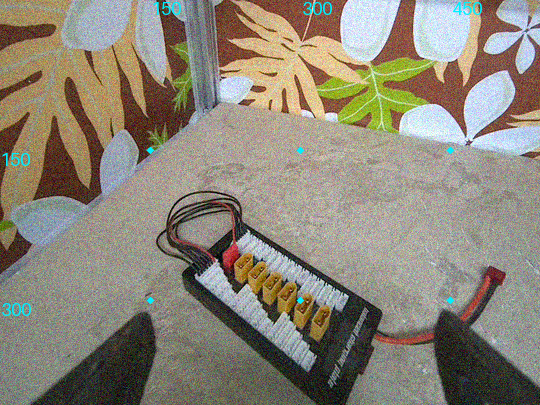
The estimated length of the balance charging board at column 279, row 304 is 5 inches.
